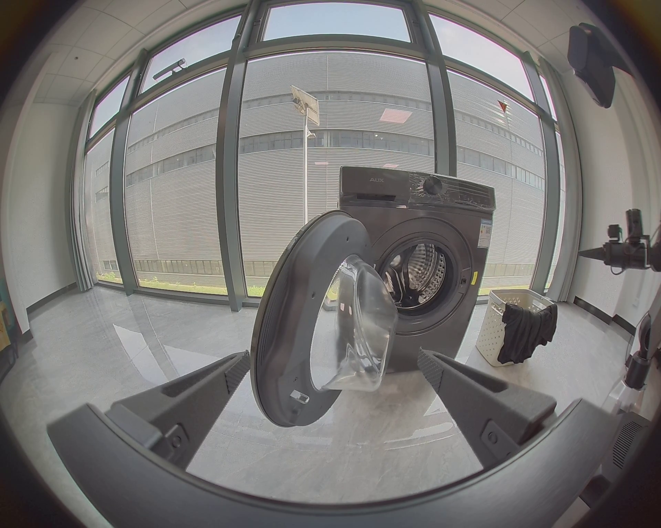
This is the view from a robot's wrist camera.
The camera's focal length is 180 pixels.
- point (x=460, y=207) distance from viewpoint: 19.8 inches
- point (x=298, y=321) camera depth: 8.1 inches
- proximity winner point (x=335, y=255) vs point (x=313, y=173): point (x=335, y=255)
- deeper of point (x=471, y=271) and point (x=233, y=205): point (x=233, y=205)
- point (x=201, y=308) z distance from camera: 48.4 inches
- point (x=298, y=321)–point (x=471, y=271) distance: 26.9 inches
